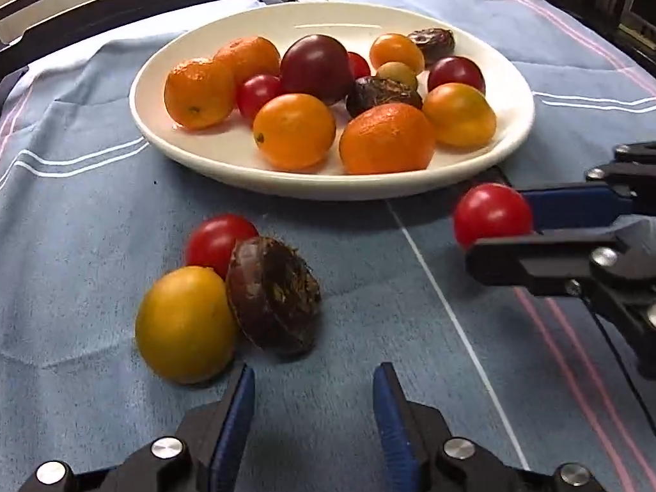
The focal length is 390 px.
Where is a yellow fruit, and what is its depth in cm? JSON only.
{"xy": [185, 329], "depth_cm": 11.8}
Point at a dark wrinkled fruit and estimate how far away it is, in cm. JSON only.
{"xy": [370, 91], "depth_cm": 19.4}
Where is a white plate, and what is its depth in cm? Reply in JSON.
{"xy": [235, 146], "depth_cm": 20.7}
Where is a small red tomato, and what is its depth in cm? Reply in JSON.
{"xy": [491, 210], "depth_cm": 12.2}
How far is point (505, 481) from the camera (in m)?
0.06
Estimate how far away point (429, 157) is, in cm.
16.7
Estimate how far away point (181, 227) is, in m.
0.18
